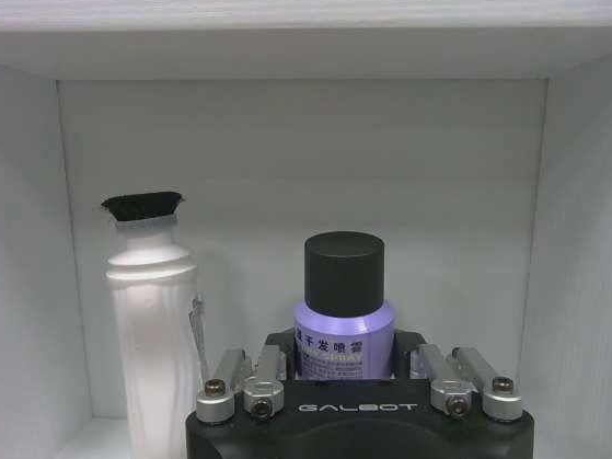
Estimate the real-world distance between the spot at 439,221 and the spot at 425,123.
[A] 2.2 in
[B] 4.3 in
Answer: [A]
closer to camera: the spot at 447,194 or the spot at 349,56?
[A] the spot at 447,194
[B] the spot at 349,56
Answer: [B]
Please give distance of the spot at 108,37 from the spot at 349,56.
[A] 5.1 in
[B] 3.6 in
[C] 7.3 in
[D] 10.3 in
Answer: [B]
